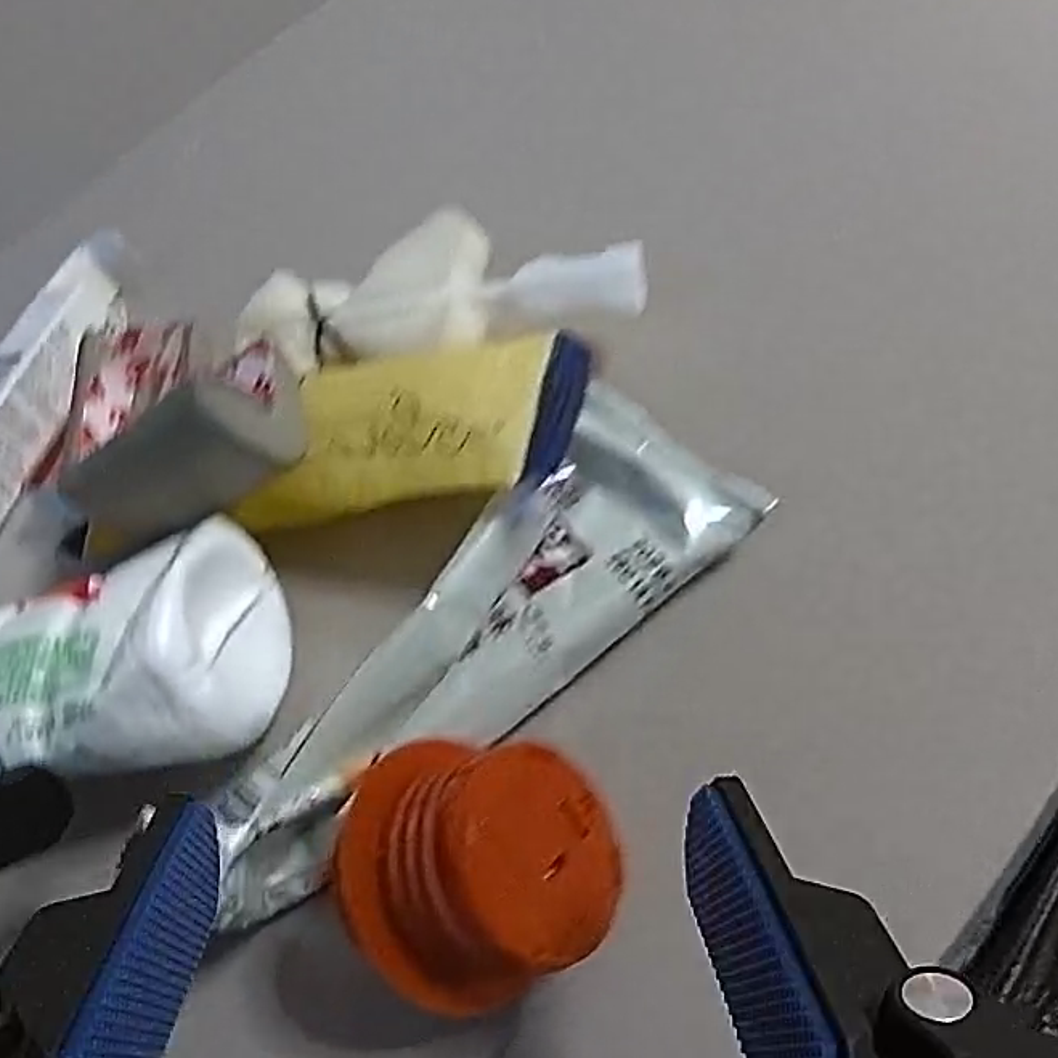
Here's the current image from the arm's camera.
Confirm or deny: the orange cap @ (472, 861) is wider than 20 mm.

yes

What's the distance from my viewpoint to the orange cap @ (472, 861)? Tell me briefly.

Around 132 mm.

